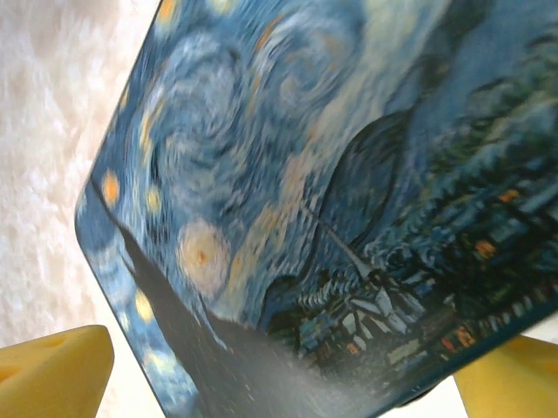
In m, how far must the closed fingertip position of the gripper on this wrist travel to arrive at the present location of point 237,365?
0.014

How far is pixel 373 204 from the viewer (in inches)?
2.70

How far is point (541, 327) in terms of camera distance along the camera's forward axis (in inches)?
4.58

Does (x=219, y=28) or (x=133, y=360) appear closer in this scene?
(x=219, y=28)

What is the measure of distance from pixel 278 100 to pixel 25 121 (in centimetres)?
40.3

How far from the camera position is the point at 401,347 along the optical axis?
0.219 ft

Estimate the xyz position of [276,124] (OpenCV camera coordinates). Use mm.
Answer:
(-1, -22, 84)

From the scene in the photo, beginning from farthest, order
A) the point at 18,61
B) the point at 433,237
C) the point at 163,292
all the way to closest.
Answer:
the point at 18,61
the point at 163,292
the point at 433,237

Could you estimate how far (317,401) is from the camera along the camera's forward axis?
3.15 inches

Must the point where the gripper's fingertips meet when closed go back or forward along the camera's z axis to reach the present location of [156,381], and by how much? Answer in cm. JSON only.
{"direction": "forward", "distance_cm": 3.1}

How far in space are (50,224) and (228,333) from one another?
1.100ft

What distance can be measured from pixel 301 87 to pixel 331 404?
7.3cm

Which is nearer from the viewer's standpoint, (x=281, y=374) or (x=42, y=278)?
(x=281, y=374)

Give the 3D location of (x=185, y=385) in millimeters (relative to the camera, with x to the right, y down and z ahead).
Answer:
(-31, 57, 112)

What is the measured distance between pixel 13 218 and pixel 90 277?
0.191m

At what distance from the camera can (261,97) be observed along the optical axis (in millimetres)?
86

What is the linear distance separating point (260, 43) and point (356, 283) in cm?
6.2

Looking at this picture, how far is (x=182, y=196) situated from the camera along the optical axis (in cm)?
10.6

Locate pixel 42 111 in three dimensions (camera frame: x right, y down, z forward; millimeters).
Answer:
(-238, -101, 341)

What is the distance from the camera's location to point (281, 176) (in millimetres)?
84

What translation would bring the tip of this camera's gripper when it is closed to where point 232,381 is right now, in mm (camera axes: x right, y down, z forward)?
(-14, 13, 3)

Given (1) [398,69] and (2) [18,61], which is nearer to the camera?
(1) [398,69]

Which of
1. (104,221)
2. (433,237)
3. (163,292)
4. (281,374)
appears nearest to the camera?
(433,237)

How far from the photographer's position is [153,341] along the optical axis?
0.123m

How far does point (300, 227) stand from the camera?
0.269 feet

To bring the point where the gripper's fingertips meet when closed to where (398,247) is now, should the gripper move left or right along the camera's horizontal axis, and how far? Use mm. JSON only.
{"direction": "right", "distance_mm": 22}
